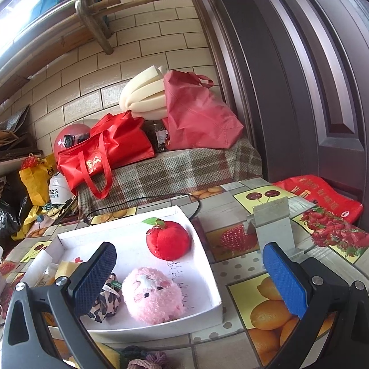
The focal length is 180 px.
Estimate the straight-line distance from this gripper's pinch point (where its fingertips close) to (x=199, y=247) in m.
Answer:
0.093

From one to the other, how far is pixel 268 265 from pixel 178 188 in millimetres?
540

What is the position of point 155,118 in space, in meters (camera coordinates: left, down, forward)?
(0.128, -0.284, 0.709)

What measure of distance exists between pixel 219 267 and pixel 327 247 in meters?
0.164

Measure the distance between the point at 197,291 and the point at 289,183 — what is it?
55.6 centimetres

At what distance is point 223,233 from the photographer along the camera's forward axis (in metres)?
0.297

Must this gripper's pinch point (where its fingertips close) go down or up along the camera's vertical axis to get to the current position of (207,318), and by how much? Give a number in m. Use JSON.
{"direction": "down", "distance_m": 0.077}

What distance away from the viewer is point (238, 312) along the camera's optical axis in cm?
14.3

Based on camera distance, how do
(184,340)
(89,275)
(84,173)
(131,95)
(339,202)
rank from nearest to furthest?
1. (89,275)
2. (184,340)
3. (339,202)
4. (84,173)
5. (131,95)

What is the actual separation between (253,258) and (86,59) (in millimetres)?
1262

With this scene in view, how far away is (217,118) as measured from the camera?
546 mm

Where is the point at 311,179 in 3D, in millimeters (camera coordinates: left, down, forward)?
(-471, -26, 530)

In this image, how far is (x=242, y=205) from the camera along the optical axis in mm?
370

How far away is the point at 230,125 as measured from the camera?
539 mm

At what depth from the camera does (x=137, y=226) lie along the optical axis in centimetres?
33.8

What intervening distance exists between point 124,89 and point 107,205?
473 mm

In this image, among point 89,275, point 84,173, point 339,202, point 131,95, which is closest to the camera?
point 89,275

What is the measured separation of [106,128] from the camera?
596 millimetres

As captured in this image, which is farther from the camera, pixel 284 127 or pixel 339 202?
pixel 284 127

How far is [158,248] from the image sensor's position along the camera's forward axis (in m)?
0.235

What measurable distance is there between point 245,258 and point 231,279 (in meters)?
0.044

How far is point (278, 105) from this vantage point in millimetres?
555

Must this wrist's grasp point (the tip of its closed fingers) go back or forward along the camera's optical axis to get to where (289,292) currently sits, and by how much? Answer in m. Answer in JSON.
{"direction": "back", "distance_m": 0.065}

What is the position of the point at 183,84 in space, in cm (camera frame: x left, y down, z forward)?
(0.7, -36.6, 56.4)

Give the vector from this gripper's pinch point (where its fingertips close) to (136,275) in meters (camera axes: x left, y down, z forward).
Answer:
(0.060, 0.059, 0.045)

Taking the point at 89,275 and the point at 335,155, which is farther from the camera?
the point at 335,155
